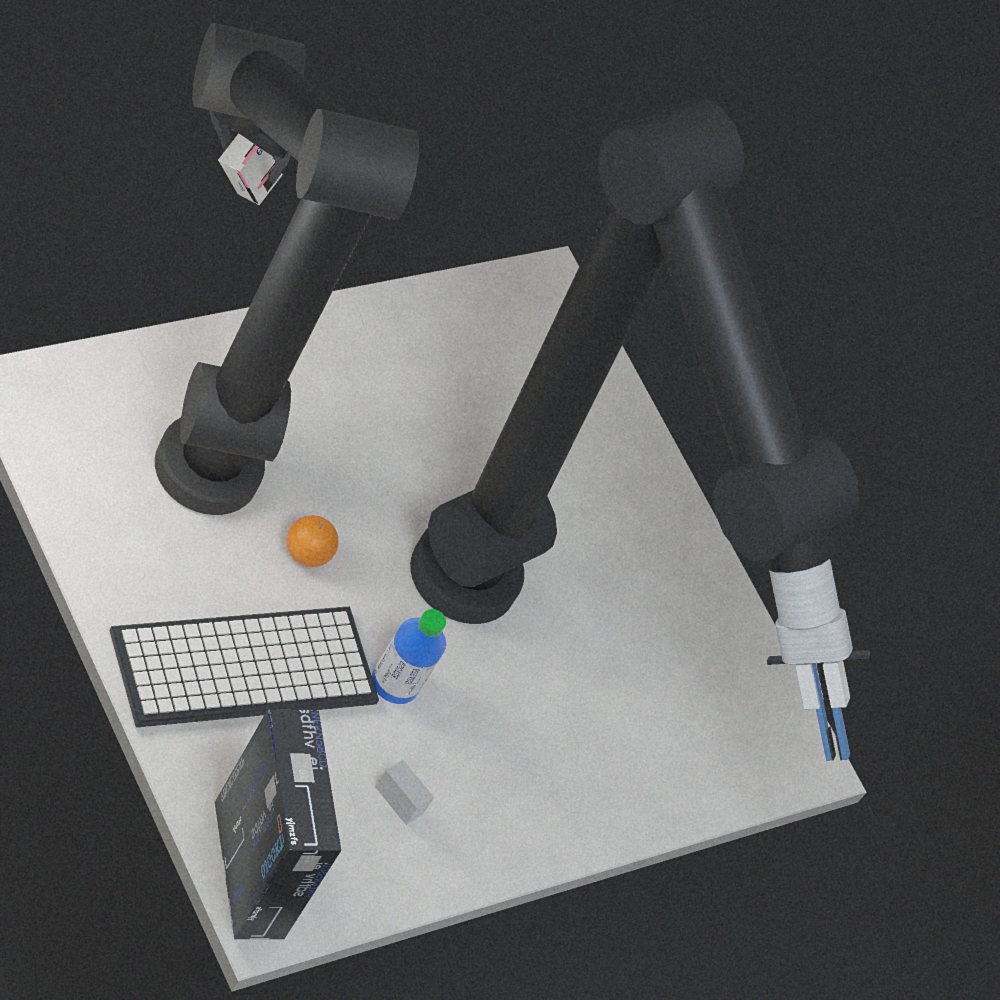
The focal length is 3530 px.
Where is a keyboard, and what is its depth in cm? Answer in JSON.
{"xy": [242, 665], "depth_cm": 410.8}
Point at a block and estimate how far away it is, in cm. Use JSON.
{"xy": [404, 792], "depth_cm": 405.9}
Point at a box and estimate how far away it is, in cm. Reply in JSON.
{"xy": [248, 169], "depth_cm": 435.3}
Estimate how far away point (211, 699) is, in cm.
406.8
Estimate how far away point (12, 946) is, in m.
4.793
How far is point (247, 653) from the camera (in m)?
4.120
